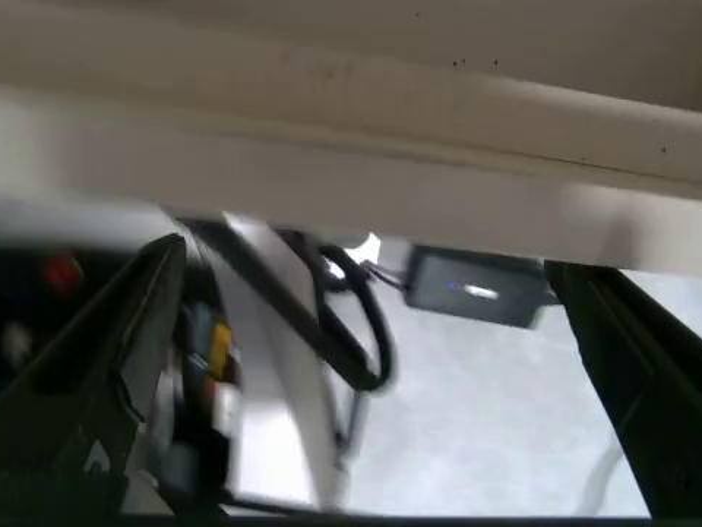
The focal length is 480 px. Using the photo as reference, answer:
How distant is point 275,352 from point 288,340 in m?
0.016

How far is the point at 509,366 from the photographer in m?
0.802

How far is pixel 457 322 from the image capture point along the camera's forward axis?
739mm

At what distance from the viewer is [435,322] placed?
0.736m

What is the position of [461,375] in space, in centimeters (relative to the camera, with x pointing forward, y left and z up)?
(80.8, -18.4, -18.8)

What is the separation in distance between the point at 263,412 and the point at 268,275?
0.483 ft

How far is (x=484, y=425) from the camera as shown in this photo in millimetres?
857

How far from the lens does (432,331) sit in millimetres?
754

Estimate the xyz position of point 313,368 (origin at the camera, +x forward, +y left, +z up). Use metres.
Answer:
(0.480, 0.038, -0.105)

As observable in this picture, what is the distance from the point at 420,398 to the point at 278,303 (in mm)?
481

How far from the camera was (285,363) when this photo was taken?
45.4cm

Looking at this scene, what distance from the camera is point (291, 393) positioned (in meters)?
0.463

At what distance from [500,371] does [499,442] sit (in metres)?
0.163

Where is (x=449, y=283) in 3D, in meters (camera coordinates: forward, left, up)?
(0.696, -0.142, -0.029)

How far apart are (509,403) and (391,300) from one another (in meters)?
0.316

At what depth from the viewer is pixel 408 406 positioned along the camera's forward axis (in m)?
0.824

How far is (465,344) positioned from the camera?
774mm

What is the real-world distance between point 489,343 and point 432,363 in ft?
0.318
